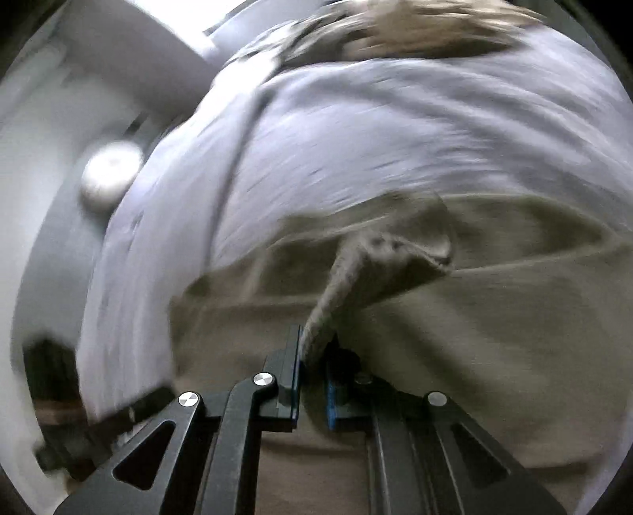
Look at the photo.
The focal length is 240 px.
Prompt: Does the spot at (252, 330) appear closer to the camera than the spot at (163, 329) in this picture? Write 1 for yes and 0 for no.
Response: 1

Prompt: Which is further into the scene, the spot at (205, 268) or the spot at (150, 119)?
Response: The spot at (150, 119)

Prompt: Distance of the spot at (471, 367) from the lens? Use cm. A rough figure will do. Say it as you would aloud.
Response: Eleven centimetres

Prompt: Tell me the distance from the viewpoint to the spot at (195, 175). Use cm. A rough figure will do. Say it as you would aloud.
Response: Thirty-seven centimetres

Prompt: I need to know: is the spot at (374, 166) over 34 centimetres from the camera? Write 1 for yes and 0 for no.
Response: 0

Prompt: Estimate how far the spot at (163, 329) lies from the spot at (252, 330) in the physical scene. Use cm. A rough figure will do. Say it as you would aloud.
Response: Fifteen centimetres

